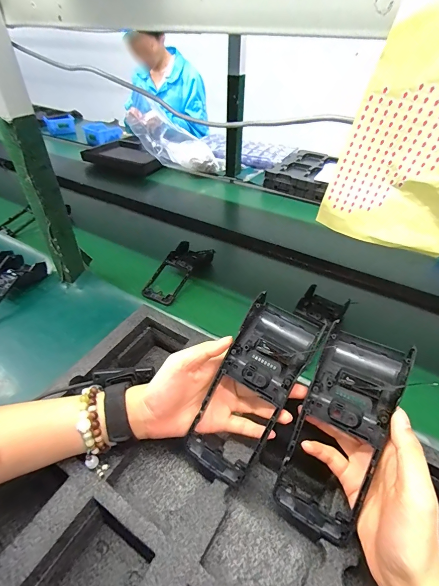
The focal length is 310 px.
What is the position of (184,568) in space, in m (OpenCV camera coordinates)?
(-0.030, 0.236, 0.270)

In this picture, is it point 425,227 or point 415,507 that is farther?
point 425,227

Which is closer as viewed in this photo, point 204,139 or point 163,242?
point 163,242

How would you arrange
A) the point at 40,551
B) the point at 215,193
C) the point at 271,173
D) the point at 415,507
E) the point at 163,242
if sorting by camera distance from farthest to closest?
the point at 215,193 > the point at 271,173 > the point at 163,242 > the point at 40,551 > the point at 415,507

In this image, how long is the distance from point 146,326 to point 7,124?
35.5cm

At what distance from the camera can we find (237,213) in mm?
1087

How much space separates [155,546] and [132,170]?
1.143m

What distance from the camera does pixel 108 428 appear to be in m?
0.314

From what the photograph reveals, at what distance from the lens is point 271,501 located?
323 mm

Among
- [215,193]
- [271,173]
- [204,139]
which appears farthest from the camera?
[204,139]

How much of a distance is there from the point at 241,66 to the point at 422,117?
0.833m

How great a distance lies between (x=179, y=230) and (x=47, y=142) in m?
1.093

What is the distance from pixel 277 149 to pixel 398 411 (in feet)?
3.966

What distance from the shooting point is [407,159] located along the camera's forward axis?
0.263 metres

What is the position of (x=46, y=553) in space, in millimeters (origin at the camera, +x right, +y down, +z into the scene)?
(-154, 232, 280)

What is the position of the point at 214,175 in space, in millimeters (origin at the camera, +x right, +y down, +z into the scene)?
(-19, -421, 1126)

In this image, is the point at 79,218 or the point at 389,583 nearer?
the point at 389,583

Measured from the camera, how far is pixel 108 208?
942 millimetres

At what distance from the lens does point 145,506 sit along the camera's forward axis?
322mm

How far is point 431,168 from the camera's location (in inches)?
10.17

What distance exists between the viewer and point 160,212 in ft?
3.144

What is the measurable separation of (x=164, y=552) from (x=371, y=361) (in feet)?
0.860

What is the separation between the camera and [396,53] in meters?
0.224
